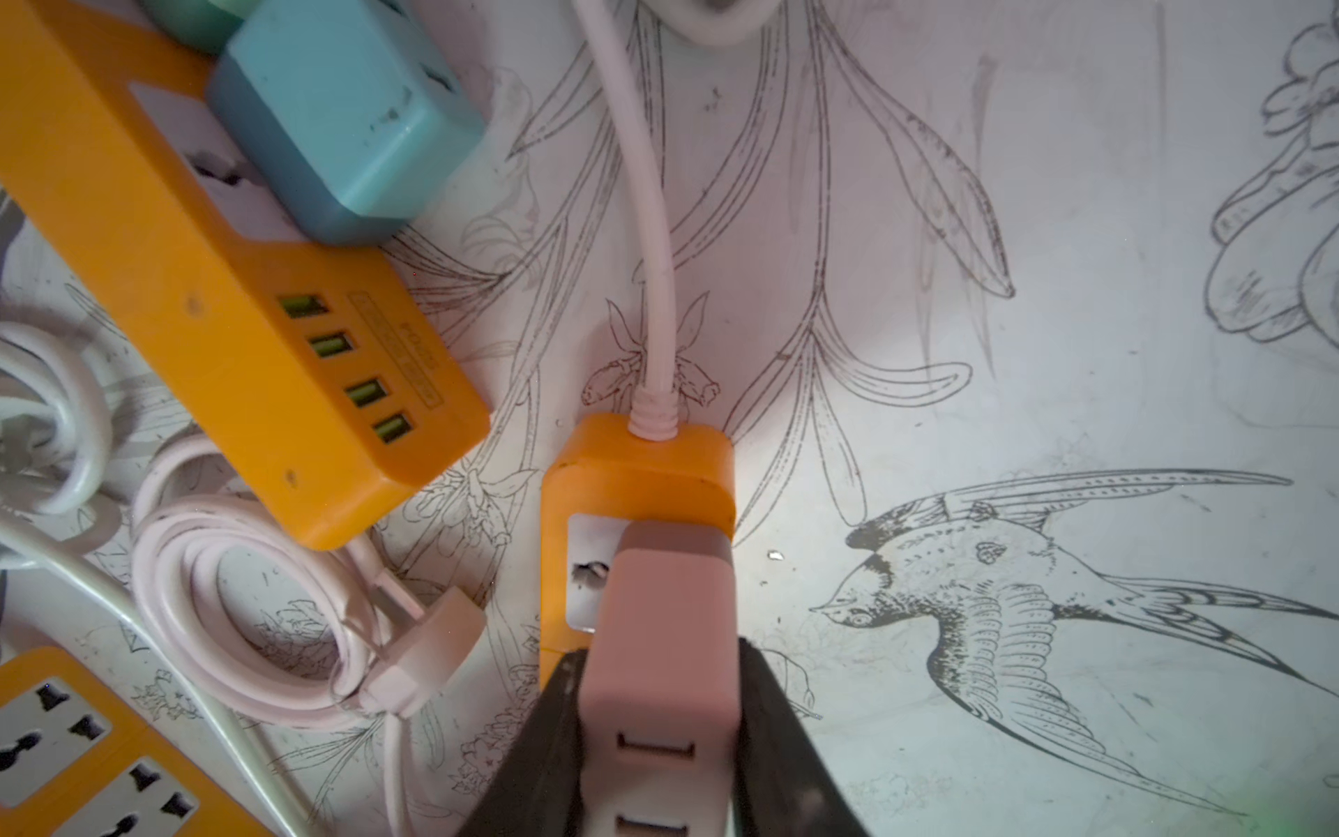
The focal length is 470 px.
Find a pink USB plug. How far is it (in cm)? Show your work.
Position in the image: (657, 702)
Endpoints: (582, 679), (739, 679)
Apparent size = 739 - 582 = 157 px
Physical size: about 2.5 cm
Depth = focal length * physical size / apparent size = 470 * 2.5 / 157 = 7.5 cm
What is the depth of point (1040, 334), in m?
0.120
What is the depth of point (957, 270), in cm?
11.9
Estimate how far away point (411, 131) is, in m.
0.103
